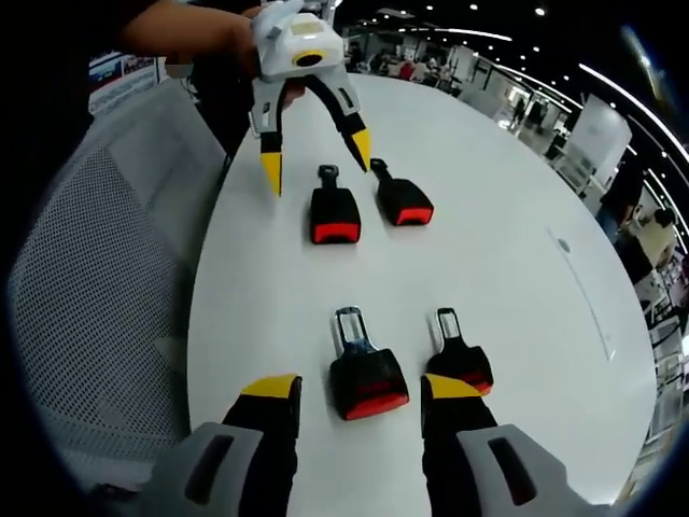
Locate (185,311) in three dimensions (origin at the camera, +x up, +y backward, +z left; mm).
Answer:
(-47, -192, 174)

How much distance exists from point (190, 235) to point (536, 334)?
455mm

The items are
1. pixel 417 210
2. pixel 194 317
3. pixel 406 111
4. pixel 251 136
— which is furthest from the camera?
pixel 406 111

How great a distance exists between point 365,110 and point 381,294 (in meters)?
0.577

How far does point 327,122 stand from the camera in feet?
1.488

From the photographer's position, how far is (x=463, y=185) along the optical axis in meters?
0.362

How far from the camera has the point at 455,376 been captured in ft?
0.496

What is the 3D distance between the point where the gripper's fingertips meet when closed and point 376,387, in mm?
30

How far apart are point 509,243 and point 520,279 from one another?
6.6 centimetres

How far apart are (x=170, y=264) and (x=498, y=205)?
0.514m

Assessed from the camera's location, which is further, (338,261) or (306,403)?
(338,261)

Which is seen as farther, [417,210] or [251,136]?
[251,136]

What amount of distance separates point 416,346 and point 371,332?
4.3 centimetres

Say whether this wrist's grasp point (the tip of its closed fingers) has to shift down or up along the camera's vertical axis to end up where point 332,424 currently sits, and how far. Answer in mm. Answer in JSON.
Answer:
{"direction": "down", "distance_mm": 60}

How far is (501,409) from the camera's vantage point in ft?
0.518

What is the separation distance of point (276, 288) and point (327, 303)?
5.1cm

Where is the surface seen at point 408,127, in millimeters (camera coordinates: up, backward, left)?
(362, -501, -148)

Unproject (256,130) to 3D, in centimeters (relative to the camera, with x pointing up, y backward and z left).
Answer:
(13.6, -18.5, 9.4)

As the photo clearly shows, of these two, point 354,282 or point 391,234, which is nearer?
point 354,282

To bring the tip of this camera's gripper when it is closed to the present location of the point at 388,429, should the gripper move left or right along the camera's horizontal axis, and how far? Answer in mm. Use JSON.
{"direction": "right", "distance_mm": 25}

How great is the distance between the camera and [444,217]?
298mm

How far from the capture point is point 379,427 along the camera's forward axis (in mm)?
149

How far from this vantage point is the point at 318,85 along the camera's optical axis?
181mm

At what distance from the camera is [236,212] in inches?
10.04

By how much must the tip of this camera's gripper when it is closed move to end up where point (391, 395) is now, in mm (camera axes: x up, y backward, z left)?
(-28, -15, -24)

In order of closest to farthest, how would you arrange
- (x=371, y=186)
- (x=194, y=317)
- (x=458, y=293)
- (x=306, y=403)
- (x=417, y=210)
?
(x=306, y=403) → (x=194, y=317) → (x=458, y=293) → (x=417, y=210) → (x=371, y=186)

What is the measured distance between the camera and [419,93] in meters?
0.921
